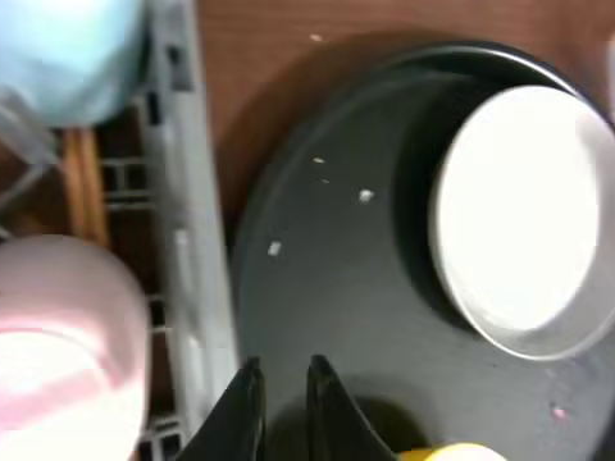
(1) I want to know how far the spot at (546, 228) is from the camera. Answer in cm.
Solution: The camera is 31.7 centimetres from the spot at (546, 228).
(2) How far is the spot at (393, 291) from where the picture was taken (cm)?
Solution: Depth: 26.9 centimetres.
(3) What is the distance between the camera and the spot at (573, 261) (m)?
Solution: Approximately 0.326 metres.
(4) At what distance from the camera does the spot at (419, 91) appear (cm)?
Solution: About 27.9 centimetres.
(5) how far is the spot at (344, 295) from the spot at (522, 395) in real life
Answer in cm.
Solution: I get 16.4 centimetres.
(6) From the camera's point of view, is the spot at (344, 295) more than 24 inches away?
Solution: No.
